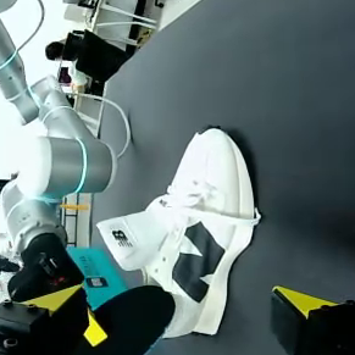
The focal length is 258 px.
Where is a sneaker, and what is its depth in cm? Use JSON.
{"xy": [204, 218], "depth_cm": 28.4}
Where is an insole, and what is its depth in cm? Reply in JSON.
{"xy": [119, 330], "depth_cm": 25.6}
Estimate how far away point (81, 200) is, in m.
3.175
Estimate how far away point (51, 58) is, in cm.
189.1
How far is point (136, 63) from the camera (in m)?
0.721
